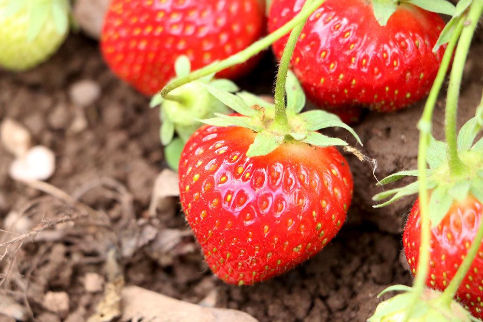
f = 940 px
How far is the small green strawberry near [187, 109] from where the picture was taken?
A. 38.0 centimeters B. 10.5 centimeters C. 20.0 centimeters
C.
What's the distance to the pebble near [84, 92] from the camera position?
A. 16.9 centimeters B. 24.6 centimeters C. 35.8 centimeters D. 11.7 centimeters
B.
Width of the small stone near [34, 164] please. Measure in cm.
0.8 centimeters
